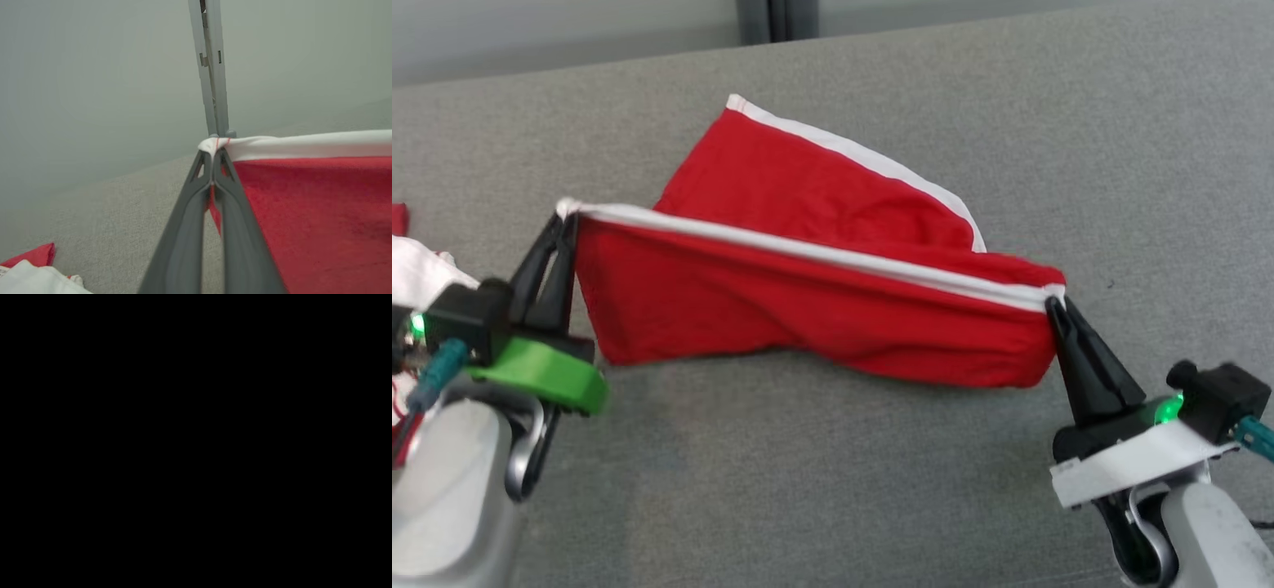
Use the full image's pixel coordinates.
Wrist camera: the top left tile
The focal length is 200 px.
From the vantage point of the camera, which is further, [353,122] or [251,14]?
[251,14]

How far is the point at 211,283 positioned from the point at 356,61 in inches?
35.16

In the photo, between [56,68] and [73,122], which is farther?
[73,122]

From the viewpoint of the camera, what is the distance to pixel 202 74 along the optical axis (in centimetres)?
56.5

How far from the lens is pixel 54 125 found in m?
0.53

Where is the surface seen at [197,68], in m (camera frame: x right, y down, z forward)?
(0.005, -0.223, 0.554)

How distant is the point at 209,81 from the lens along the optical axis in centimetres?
58.2

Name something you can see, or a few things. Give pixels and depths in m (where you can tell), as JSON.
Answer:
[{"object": "garment", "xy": [346, 212]}, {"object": "grey metal post", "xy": [213, 63], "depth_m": 0.561}]

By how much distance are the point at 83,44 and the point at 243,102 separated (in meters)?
0.47

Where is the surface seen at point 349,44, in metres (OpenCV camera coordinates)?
(0.540, -0.364, 0.642)

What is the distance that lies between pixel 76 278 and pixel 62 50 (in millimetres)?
476

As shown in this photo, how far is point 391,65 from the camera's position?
74.7 centimetres

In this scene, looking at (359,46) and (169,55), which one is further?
(359,46)

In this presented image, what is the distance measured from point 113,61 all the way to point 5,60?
0.742ft

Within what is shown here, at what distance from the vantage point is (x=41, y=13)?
1.354 ft

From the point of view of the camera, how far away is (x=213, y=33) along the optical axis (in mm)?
521

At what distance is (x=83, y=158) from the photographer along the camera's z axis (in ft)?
1.94

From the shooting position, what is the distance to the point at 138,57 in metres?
0.50
